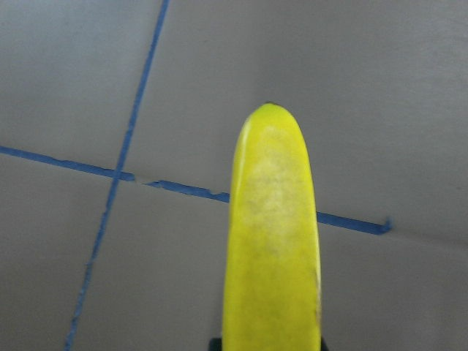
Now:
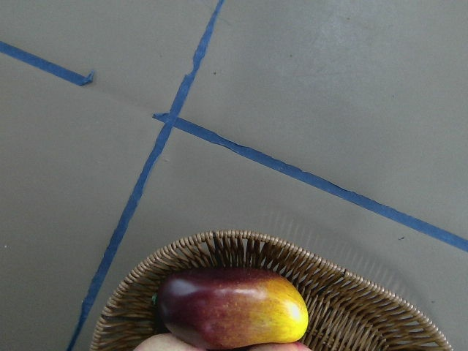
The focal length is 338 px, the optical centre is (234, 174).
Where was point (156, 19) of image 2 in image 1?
[438, 151]
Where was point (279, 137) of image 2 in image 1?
out of view
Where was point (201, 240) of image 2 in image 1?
out of view
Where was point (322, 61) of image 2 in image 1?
out of view
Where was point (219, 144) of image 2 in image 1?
out of view
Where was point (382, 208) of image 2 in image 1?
out of view
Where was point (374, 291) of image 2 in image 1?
out of view
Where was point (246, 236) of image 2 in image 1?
out of view
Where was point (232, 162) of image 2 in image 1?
out of view
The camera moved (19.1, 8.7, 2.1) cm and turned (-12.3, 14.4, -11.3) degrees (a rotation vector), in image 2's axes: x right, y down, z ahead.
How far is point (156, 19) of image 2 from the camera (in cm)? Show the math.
Same point in image 1: (438, 151)
Lens distortion: small
Corrected for the turn = (438, 151) rotated by (12.3, -14.4, 11.3) degrees = (346, 113)
Parallax in x = 346 − 156 = 190 px
Pixels from centre = 346 − 234 = 112 px
Depth = (focal length × move right − pixels from centre × move ahead) ÷ parallax = (338 × 19.1 − 112 × 2.1) ÷ 190 = (6455.8 − 235.2) ÷ 190 = 6220.6 ÷ 190 = 32.7 cm
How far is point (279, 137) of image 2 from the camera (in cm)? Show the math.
Same point in image 1: out of view, so can't triangulate
Depth ≈ 32.0 cm
